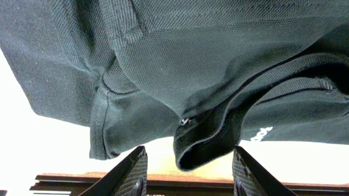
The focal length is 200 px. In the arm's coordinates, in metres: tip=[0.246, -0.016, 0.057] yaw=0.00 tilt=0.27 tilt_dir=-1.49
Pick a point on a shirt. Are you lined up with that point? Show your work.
Shirt: at (210, 47)
Spot straight below the gripper: (188, 90)
Gap right in the picture ≈ 0.011 m
Gap up in the picture ≈ 0.034 m
Picture right, in the arm's axes = (cos(yaw), sin(yaw)) = (cos(0.00), sin(0.00)) = (1.000, 0.000)
Picture up, in the arm's axes = (-sin(yaw), cos(yaw)) = (0.000, 1.000)
Move = gap right * picture right + gap up * picture up = 0.011 * (1.000, 0.000) + 0.034 * (0.000, 1.000) = (0.011, 0.034) m
New position = tip + move = (0.246, -0.016) + (0.011, 0.034) = (0.257, 0.018) m
Length of the move = sqrt(0.011^2 + 0.034^2) = 0.036 m
Lined up (within 0.02 m)? 0.036 >= 0.02, so no
